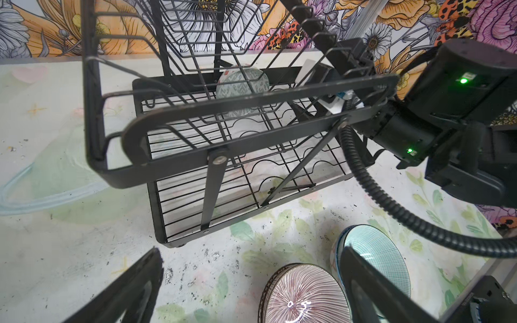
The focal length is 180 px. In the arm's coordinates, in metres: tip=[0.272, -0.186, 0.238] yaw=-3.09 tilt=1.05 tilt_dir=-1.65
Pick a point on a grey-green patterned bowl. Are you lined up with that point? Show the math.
Grey-green patterned bowl: pixel (365, 238)
Where the gripper would land, going straight down: (217, 273)
Error right in the picture ≈ 0.245 m
Error up in the picture ≈ 0.046 m
Picture right, in the arm's axes = (cos(yaw), sin(yaw)) = (cos(-3.09), sin(-3.09)) = (-0.999, -0.052)
Picture up, in the arm's axes = (-sin(yaw), cos(yaw)) = (0.052, -0.999)
Move = error right × picture right + error up × picture up = 0.245 × (-0.999, -0.052) + 0.046 × (0.052, -0.999) = (-0.242, -0.059) m
Goal = tip + move = (0.272, -0.186) + (-0.242, -0.059) = (0.030, -0.245) m
Distance to move = √((-0.242)² + (-0.059)²) = 0.249 m
Lined up (within 0.02 m)? 0.249 ≥ 0.02, so no
